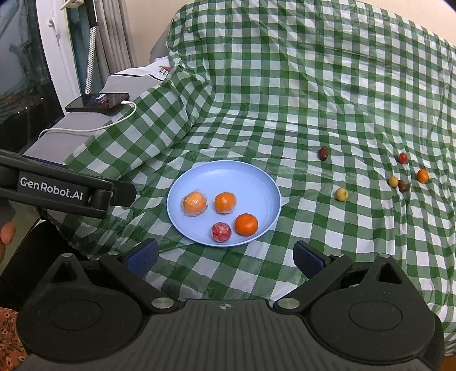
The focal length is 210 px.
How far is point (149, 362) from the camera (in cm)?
3.3
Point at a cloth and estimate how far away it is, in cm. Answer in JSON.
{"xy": [266, 83], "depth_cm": 60.4}
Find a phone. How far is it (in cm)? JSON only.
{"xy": [100, 102], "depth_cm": 38.0}
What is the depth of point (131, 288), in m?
0.063
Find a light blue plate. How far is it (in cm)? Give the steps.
Position in the image: (257, 193)
Edges: (166, 203), (280, 203)
Size in pixels = 280 - 166 = 114 px
True size ≈ 19.8 cm
Distance = focal length · true size / size in pixels = 210 · 19.8 / 114 = 36.5 cm
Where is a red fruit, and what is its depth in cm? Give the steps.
Position in the image: (221, 231)
Edges: (211, 232), (231, 232)
Size in pixels = 231 - 211 = 20 px
True size ≈ 3.1 cm
Distance = focal length · true size / size in pixels = 210 · 3.1 / 20 = 32.5 cm
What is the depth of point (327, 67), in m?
0.538
